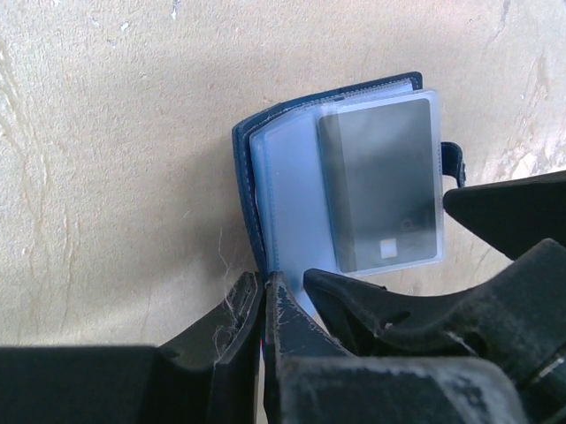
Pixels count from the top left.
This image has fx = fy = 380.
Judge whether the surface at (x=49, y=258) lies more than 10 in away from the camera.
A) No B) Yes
A) No
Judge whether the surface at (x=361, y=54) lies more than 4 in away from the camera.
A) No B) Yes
B) Yes
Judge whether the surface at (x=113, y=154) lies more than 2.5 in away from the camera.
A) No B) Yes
B) Yes
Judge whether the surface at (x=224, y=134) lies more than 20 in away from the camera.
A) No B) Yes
A) No
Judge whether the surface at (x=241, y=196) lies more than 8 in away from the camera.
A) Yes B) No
B) No
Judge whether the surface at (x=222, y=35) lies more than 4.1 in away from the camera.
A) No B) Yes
B) Yes
